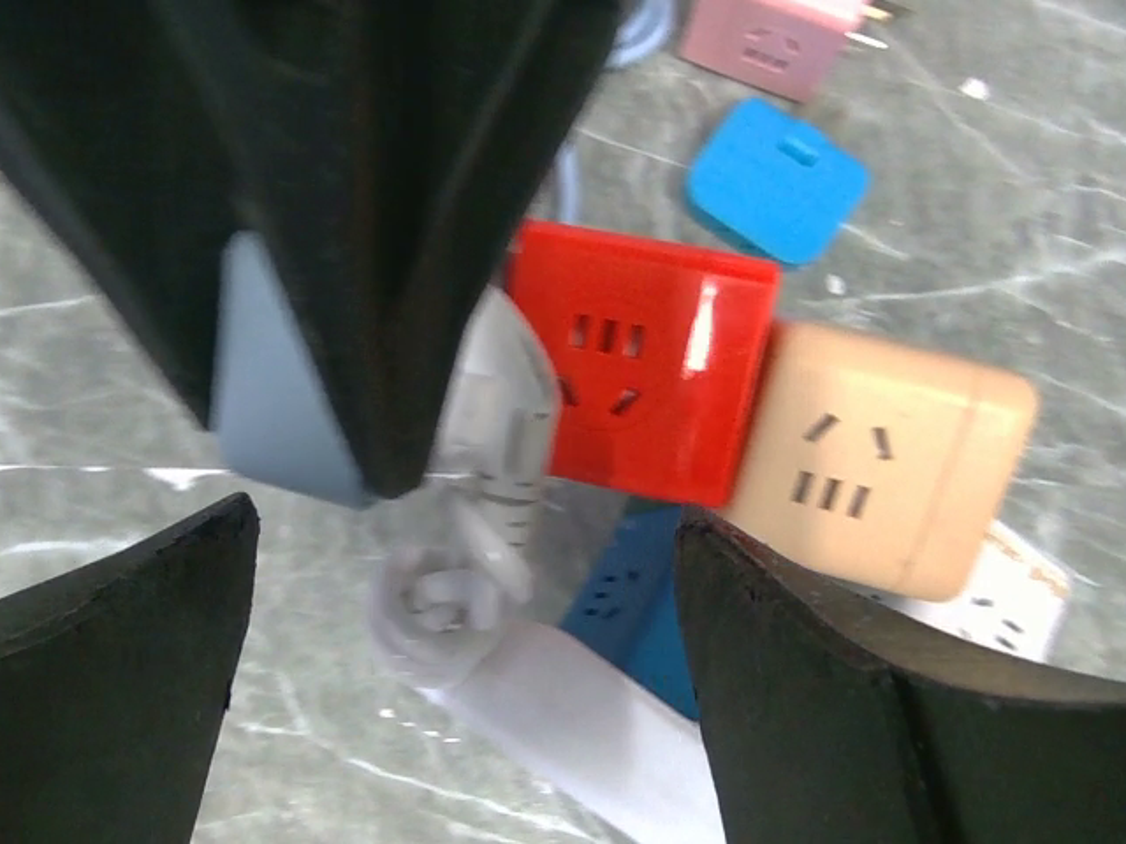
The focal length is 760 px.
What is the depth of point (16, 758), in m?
0.074
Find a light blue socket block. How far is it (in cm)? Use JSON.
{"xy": [775, 189], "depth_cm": 31.2}
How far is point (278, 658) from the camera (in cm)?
32.4
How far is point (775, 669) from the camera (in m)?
0.096
